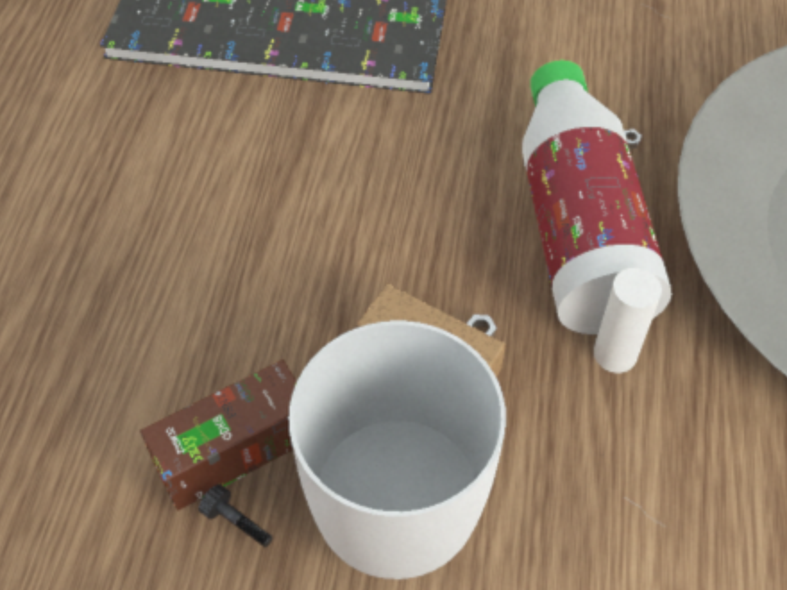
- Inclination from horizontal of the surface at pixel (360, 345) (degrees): 89
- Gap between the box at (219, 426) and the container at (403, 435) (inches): 0.3
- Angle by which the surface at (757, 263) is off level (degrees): 24
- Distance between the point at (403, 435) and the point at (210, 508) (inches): 3.6
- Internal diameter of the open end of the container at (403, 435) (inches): 3.1
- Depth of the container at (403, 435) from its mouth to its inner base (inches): 3.0
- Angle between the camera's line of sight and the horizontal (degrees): 57
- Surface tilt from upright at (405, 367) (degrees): 2
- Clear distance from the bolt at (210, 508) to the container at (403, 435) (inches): 0.7
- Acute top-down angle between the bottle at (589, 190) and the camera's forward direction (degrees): 5
